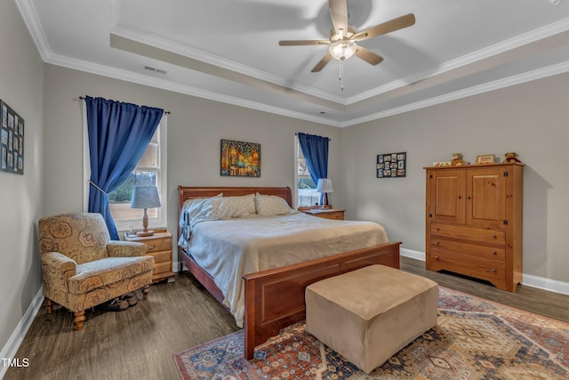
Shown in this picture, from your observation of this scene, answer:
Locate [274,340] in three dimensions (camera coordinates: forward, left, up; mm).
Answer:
(2131, 84, -1230)

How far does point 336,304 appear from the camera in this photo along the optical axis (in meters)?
1.89

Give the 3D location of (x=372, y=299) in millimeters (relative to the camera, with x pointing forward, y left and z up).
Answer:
(1885, -634, -792)

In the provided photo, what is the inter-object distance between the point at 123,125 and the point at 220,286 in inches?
98.0

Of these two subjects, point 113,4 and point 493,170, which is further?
point 493,170

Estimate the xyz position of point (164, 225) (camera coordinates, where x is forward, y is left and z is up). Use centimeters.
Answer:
(374, 173, -51)

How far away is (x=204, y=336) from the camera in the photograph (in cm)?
221

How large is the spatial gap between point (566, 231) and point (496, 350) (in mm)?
2212

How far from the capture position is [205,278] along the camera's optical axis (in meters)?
2.75

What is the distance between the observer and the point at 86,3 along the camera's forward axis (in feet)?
7.16

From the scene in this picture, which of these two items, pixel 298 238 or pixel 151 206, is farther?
pixel 151 206

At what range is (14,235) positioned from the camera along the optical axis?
2.04 m

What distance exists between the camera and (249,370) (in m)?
1.79

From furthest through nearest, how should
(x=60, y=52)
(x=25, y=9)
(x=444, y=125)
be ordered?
(x=444, y=125)
(x=60, y=52)
(x=25, y=9)

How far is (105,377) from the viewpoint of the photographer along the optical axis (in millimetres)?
1712

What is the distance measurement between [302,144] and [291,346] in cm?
381

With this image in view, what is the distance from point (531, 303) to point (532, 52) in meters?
2.76

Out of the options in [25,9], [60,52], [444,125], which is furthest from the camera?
[444,125]

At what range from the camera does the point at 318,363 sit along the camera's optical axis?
185 cm

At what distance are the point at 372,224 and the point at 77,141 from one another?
369cm

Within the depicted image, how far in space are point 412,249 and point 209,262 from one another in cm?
365

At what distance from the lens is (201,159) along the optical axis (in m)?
4.05
